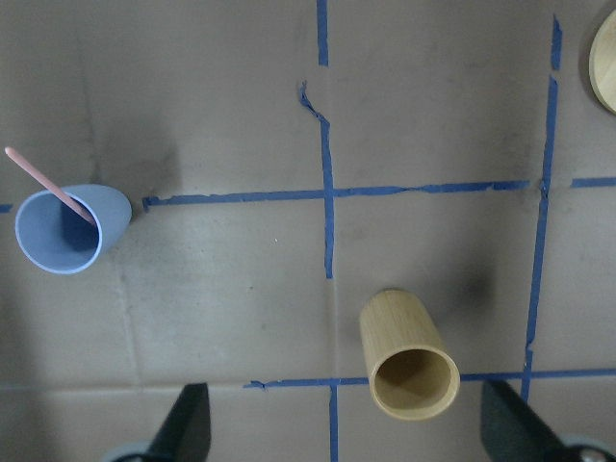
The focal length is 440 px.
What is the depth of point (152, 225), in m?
0.505
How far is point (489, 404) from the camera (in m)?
0.139
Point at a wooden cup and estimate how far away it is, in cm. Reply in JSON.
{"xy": [414, 377], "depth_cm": 46.5}
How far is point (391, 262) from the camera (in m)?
0.512
